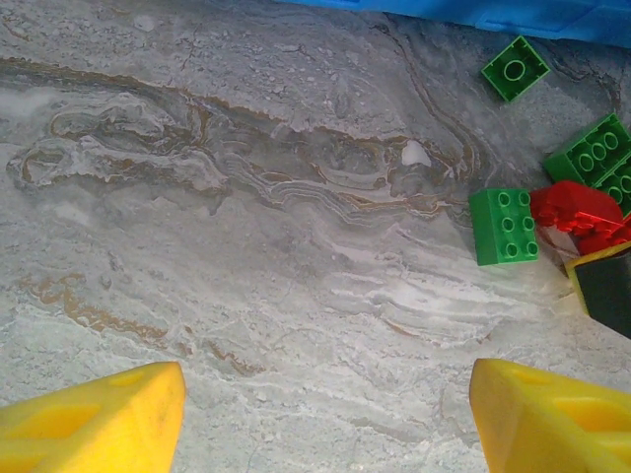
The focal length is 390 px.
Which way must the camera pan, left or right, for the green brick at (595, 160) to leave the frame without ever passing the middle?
left
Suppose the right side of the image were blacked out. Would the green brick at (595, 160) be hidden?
yes
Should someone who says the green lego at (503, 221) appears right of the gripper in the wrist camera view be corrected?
no
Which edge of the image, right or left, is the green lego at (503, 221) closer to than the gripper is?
right
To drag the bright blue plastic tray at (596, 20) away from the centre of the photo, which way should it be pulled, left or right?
right
